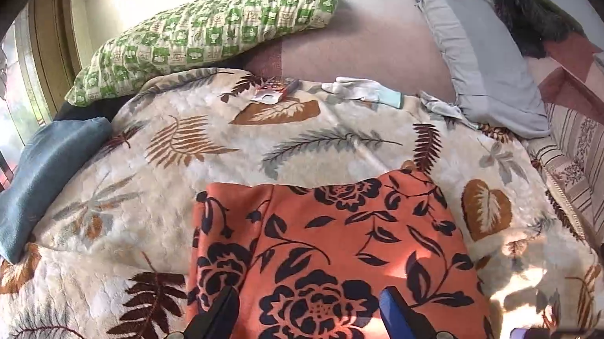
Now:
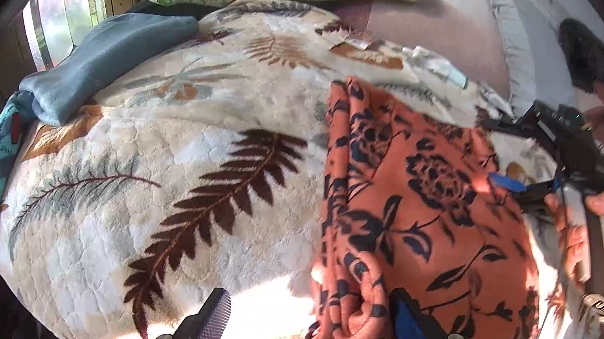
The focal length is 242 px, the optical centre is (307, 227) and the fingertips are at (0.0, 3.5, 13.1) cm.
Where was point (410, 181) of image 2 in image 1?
[261, 335]
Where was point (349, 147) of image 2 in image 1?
[197, 304]
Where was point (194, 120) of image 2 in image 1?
[95, 269]
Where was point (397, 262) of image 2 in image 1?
out of view
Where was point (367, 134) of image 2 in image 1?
[211, 282]
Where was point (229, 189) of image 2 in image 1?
out of view
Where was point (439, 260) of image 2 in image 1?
out of view
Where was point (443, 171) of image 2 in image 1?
[317, 297]
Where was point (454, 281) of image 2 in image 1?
out of view
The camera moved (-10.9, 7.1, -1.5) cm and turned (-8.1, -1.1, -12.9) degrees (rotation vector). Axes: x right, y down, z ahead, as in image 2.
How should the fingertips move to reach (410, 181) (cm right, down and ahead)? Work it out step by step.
In image 1: (261, 335)
Lens distortion: too large to triangulate
Depth by eye ≈ 15.7 cm
Right of the camera ≈ 7.2 cm
Down from the camera ≈ -3.2 cm
From the fingertips = (right, down, depth) − fingertips = (7.2, -3.2, 15.7) − (0.0, 3.5, 13.1) = (7.2, -6.7, 2.6) cm
Is that point where the fingertips would close? no
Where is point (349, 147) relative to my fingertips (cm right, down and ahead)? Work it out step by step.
In image 1: (197, 304)
Lens distortion: too large to triangulate
Depth by eye ≈ 16.4 cm
Right of the camera ≈ 3.0 cm
Down from the camera ≈ -5.7 cm
From the fingertips = (right, down, depth) − fingertips = (3.0, -5.7, 16.4) − (0.0, 3.5, 13.1) = (3.0, -9.2, 3.3) cm
Is that point where the fingertips would close? no
